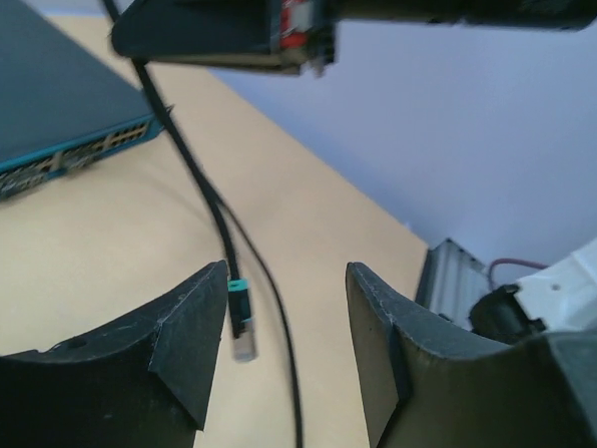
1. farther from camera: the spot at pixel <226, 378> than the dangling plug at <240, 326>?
Yes
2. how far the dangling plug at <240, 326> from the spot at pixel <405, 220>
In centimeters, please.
~60.8 centimetres
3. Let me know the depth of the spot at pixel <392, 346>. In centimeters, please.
~7.2 centimetres
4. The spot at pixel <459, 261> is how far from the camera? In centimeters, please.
~72.6 centimetres
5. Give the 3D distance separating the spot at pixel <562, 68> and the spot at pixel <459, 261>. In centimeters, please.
~34.8 centimetres
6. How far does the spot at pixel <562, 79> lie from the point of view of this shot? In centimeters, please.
~56.8 centimetres
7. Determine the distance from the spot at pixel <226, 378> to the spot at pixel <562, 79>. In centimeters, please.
~61.3 centimetres
